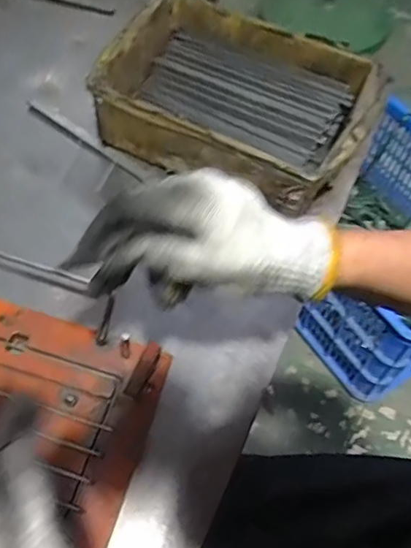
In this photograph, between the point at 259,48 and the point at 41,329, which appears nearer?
the point at 41,329

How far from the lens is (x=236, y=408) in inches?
17.91

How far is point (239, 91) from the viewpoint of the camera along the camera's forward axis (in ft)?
1.958

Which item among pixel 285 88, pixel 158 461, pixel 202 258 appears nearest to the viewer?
pixel 202 258

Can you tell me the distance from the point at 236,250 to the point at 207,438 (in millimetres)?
187

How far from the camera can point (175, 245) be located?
0.321 m

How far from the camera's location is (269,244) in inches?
13.12

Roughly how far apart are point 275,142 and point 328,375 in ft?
2.355

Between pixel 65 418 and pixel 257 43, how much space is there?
16.71 inches

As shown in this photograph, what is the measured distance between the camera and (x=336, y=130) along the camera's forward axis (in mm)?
594

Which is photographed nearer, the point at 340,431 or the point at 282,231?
the point at 282,231

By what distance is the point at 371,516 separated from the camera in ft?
1.590

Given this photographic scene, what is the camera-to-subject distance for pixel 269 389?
1.189m

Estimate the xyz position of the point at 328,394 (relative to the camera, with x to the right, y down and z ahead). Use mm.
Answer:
(252, 247, 1179)

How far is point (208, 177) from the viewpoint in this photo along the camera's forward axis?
327 mm

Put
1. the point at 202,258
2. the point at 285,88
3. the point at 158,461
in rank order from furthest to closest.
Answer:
1. the point at 285,88
2. the point at 158,461
3. the point at 202,258

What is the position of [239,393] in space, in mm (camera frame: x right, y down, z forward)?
(28, 97, 460)

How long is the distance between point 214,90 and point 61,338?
311 millimetres

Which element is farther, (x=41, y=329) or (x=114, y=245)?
(x=41, y=329)

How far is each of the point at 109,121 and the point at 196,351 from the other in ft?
0.802

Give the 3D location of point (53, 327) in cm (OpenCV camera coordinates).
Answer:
(-12.5, 4.4, 46.3)

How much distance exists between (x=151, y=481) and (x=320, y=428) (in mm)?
792

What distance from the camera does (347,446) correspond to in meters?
1.131
